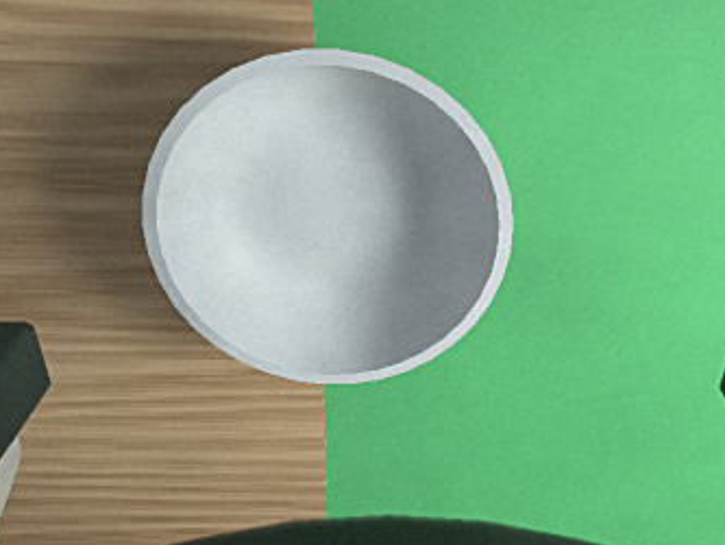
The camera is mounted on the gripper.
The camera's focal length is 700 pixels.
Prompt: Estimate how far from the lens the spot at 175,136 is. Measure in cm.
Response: About 14.6 cm from the camera.

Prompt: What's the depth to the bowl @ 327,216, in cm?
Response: It's about 17.6 cm away.

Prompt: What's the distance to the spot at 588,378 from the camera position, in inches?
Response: Roughly 8.0 in.

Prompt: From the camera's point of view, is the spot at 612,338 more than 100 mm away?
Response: Yep.

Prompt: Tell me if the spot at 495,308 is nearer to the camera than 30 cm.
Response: Yep.

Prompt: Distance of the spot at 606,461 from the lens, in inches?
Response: Close to 8.7 in.

